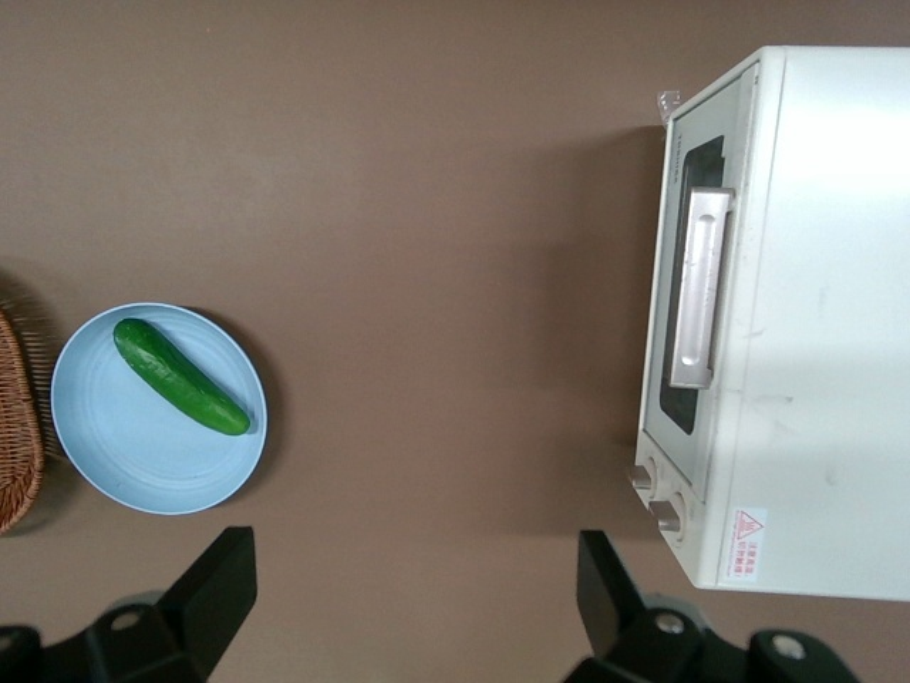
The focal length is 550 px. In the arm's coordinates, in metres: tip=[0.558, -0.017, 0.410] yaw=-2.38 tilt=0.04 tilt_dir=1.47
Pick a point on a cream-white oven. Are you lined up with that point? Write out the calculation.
Cream-white oven: pixel (772, 468)
Where the gripper would land: (466, 332)
Gap right in the image ~ 0.207 m
Gap up in the image ~ -0.066 m
Image right, in the arm's axes = (cos(yaw), sin(yaw)) = (cos(-2.38), sin(-2.38)) = (-0.724, -0.690)
Image up, in the arm's axes = (-sin(yaw), cos(yaw)) = (0.690, -0.724)
Move = gap right * image right + gap up * image up = 0.207 * (-0.724, -0.690) + (-0.066) * (0.690, -0.724) = (-0.195, -0.095) m
Target = tip + move = (0.558, -0.017) + (-0.195, -0.095) = (0.363, -0.112) m
Distance to move = sqrt((-0.195)**2 + (-0.095)**2) = 0.217 m
Lined up (within 0.02 m)? 0.217 >= 0.02, so no
